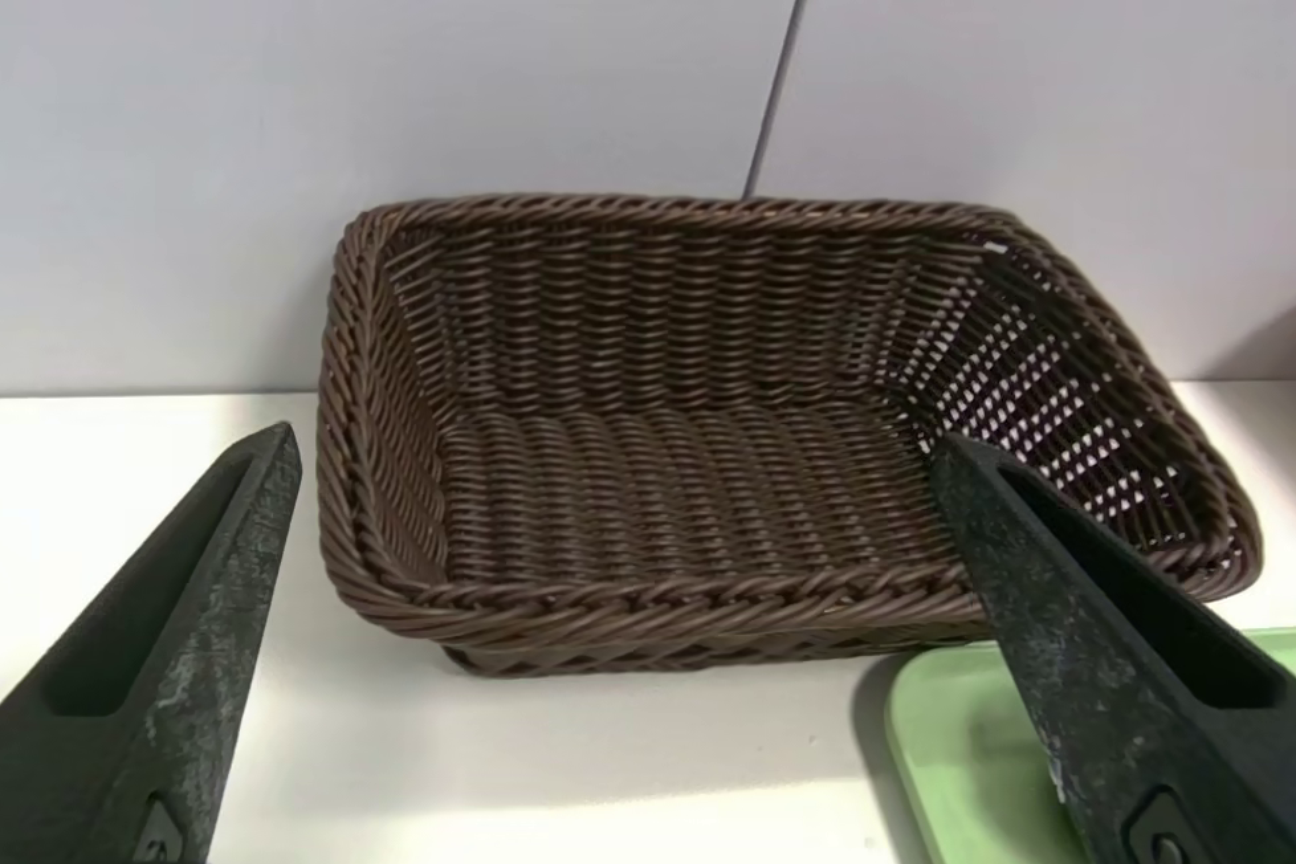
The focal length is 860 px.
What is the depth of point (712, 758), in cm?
31.0
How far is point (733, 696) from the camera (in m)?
0.33
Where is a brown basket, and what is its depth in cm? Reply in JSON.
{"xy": [708, 598], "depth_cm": 23.9}
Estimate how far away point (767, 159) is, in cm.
35.0
